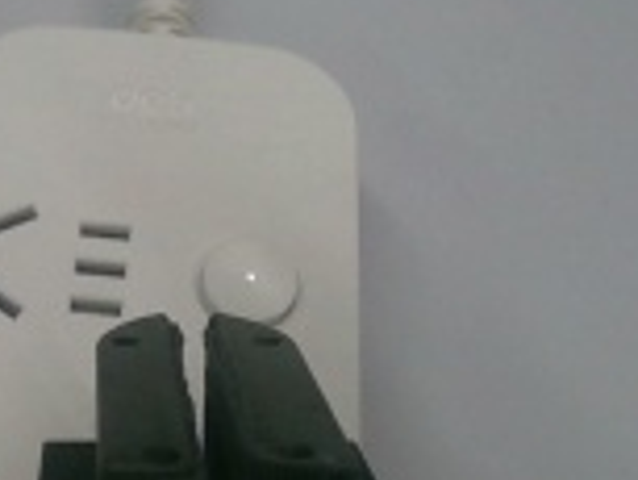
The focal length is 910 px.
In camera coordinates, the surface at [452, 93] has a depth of 20.8cm.
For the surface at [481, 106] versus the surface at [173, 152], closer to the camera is the surface at [173, 152].
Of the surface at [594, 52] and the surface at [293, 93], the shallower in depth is the surface at [293, 93].
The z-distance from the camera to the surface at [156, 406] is 8.1cm.
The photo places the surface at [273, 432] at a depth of 7.7cm.
